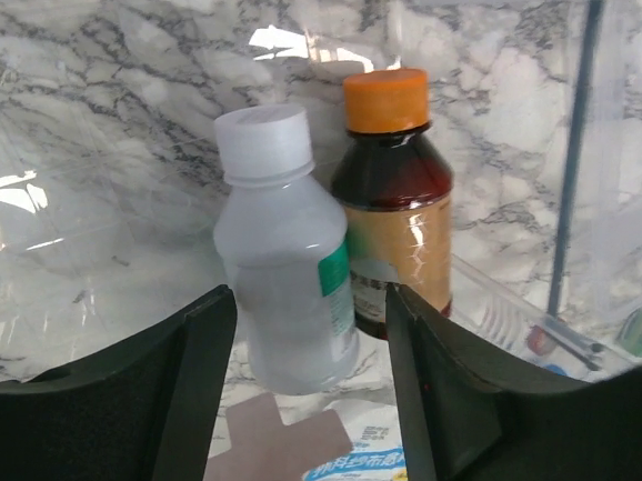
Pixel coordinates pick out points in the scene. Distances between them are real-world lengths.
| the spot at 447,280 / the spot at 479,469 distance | 0.110 m |
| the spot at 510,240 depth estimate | 0.238 m |
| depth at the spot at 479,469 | 0.064 m |
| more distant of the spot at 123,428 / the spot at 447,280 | the spot at 447,280 |
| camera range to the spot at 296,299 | 0.143 m |
